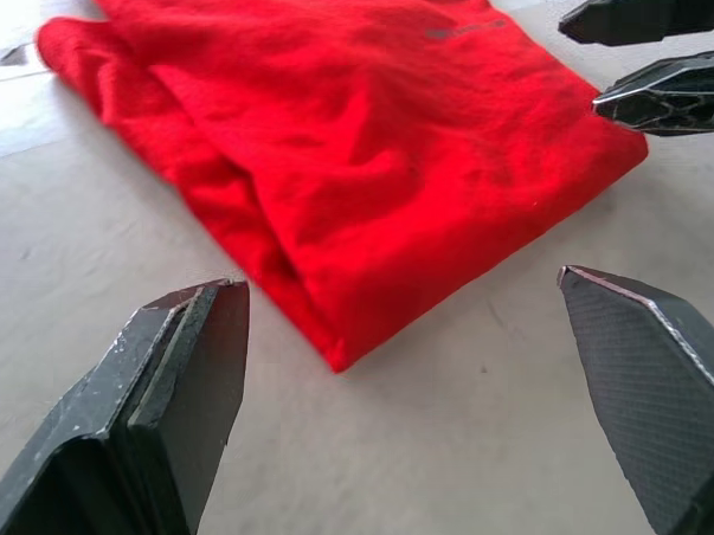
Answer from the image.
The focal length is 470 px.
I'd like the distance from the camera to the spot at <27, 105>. 17.8 centimetres.
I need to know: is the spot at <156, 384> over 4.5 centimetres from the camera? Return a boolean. True
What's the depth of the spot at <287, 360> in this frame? 13.3 centimetres.
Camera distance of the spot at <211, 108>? 17.9 centimetres.
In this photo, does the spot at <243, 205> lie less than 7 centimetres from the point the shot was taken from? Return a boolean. False
